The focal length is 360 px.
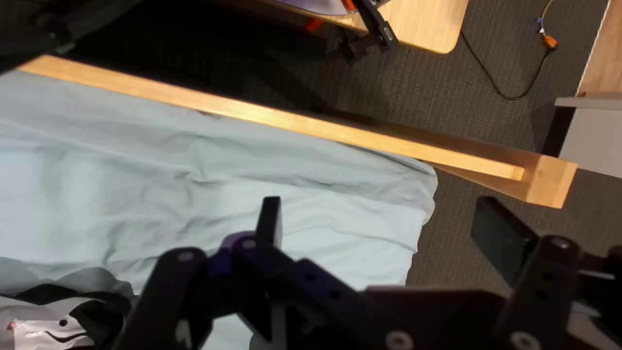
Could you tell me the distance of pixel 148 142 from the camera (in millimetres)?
534

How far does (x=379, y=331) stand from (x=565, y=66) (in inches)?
68.67

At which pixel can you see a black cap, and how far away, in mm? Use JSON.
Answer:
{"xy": [97, 311], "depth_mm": 516}

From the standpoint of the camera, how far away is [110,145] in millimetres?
523

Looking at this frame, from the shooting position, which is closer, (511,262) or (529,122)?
(511,262)

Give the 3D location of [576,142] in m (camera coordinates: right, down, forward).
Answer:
(1.041, -0.135, 1.411)

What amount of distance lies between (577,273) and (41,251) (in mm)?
640

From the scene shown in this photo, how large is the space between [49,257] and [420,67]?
119.6 cm

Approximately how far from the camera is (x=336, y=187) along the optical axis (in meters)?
0.62

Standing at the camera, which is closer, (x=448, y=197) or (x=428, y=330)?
(x=428, y=330)

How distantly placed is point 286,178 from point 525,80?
124.9 centimetres

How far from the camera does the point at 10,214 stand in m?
0.51

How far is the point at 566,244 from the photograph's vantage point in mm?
115

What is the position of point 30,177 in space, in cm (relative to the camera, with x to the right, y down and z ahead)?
(-40.1, 0.2, 50.8)

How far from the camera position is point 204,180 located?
0.56 metres

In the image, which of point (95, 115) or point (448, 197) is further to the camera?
point (448, 197)

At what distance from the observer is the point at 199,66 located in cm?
110.8

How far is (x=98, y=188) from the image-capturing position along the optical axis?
533mm
